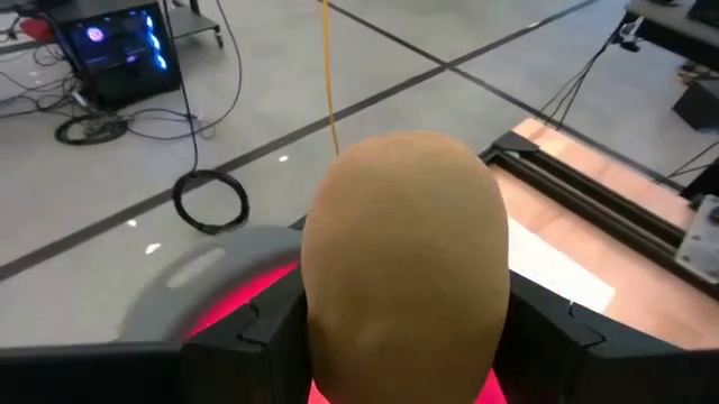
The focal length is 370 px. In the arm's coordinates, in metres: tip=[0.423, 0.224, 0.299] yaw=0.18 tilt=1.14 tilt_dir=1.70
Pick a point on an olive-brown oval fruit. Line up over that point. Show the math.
Olive-brown oval fruit: at (407, 264)
Spot straight below the gripper: (396, 269)
Error right in the picture ≈ -0.005 m, ignoring height (the point only appears right of the landing spot because of the viewpoint)
Error up in the picture ≈ -0.021 m
Picture right, in the arm's axes = (cos(yaw), sin(yaw)) = (cos(0.18), sin(0.18)) = (0.984, 0.179)
Picture up, in the arm's axes = (-sin(yaw), cos(yaw)) = (-0.179, 0.984)
Move = error right × picture right + error up × picture up = -0.005 × (0.984, 0.179) + (-0.021) × (-0.179, 0.984) = (-0.001, -0.022) m
Goal = tip + move = (0.423, 0.224) + (-0.001, -0.022) = (0.422, 0.202) m
Distance to move = √((-0.001)² + (-0.022)²) = 0.022 m
Lined up before moving (within 0.02 m)? 0.022 ≥ 0.02, so no
